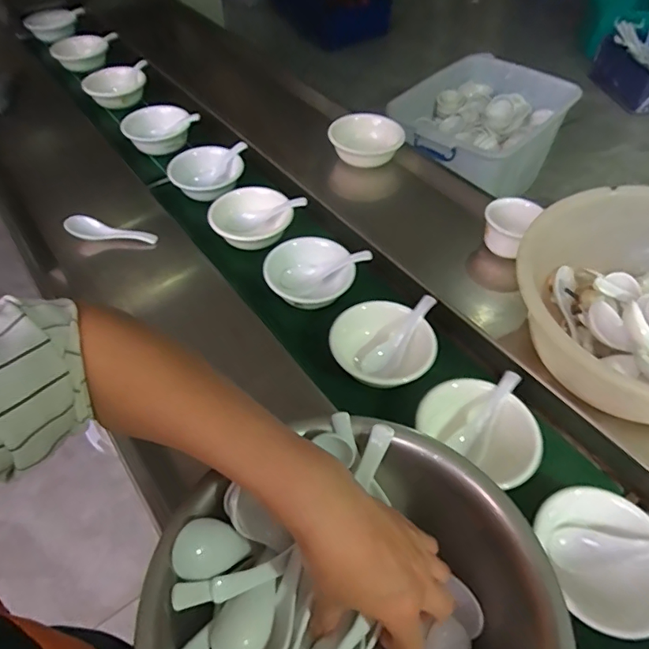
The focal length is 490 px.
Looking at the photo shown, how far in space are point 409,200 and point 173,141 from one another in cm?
42.4

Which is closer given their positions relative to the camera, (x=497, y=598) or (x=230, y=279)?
(x=497, y=598)

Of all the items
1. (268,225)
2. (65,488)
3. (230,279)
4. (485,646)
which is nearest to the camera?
(485,646)

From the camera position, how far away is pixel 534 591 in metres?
0.321

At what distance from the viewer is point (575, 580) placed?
0.411 m

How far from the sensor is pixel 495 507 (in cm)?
35.3

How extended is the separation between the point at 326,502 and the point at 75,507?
4.411 feet

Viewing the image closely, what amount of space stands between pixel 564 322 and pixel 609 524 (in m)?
0.219

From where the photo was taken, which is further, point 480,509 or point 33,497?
point 33,497

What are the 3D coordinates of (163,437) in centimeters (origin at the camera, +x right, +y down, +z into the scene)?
(-9.6, 6.8, 29.5)

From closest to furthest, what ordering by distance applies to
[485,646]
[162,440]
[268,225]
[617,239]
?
[162,440]
[485,646]
[617,239]
[268,225]

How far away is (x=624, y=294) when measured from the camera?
0.539 metres

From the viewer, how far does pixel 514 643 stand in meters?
0.332

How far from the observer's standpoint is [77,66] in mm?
1073

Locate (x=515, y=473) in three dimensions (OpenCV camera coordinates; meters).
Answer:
(0.175, 0.136, 0.450)

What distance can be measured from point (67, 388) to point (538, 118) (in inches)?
83.55

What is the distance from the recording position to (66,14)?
1.246m

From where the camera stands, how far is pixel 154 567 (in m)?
0.298

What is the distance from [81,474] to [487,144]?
1.825 meters

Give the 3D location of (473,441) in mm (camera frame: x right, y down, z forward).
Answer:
(146, 115, 485)

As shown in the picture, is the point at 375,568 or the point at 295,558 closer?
the point at 375,568

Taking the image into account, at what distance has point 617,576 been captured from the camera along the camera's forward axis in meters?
0.404

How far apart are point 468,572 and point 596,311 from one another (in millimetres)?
296
